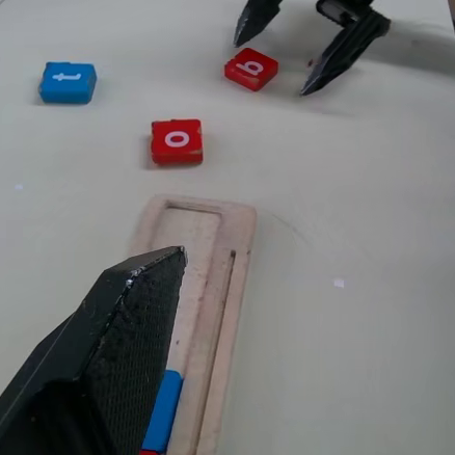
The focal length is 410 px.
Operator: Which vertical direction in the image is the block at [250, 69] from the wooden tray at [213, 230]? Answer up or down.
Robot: up
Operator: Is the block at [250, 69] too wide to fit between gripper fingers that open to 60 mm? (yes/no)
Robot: No
